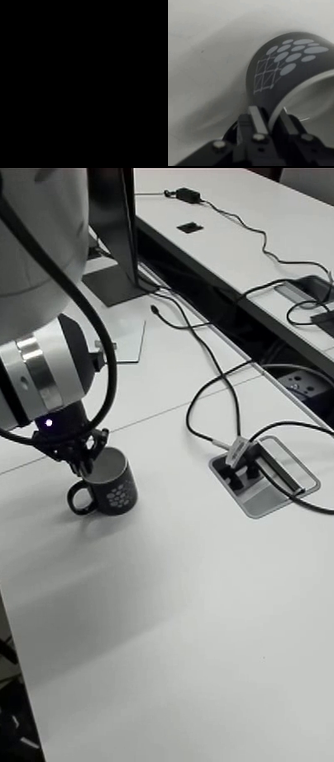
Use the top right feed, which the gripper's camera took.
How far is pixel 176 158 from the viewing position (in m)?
0.26

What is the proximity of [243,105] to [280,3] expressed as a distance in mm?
96

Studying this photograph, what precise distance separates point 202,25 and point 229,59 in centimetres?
3.8

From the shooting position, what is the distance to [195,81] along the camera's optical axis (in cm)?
24.7

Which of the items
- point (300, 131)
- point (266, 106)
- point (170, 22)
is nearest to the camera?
point (300, 131)

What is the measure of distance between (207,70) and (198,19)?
0.04 meters

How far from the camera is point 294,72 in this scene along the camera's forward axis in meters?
0.16

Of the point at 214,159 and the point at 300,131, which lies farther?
the point at 300,131

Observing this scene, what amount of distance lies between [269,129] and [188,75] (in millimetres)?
119

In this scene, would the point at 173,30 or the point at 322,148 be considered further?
the point at 173,30

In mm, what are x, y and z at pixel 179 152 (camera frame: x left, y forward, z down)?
(69, 261, 68)

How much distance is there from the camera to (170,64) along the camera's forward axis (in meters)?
0.24

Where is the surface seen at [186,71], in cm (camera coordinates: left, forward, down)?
(5.8, 24.3, -1.1)

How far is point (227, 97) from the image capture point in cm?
25.7

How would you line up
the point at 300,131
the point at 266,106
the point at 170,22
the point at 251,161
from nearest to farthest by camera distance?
the point at 251,161, the point at 300,131, the point at 266,106, the point at 170,22

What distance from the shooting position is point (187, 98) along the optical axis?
0.25 meters

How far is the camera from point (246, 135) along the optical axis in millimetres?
140

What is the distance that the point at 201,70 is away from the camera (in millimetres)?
246

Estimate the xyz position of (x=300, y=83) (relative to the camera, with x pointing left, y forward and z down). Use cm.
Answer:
(-2.5, 14.9, 0.0)

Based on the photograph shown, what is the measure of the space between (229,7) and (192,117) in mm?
105

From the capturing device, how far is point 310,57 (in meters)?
0.17

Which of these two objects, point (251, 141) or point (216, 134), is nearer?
point (251, 141)

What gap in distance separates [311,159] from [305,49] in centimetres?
8.7
